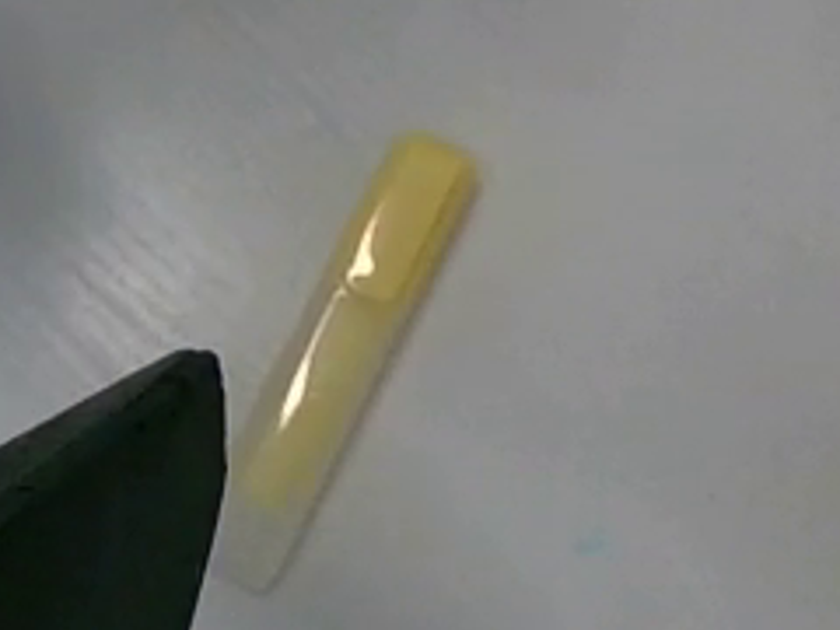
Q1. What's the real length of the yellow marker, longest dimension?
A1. About 4.6 in

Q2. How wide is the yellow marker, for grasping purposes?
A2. About 0.9 in

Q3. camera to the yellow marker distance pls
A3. About 13.4 in

